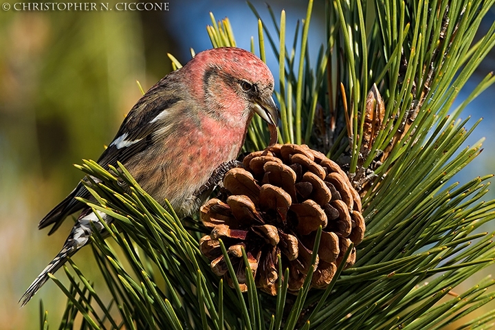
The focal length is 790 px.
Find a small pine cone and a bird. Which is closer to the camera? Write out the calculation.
Small pine cone: at (283, 218), depth ≈ 28.8 cm
Bird: at (176, 140), depth ≈ 39.6 cm
Comparison: 28.8 < 39.6
Answer: small pine cone
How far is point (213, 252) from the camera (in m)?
0.285
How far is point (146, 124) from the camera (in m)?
0.423
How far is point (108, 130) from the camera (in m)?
0.418
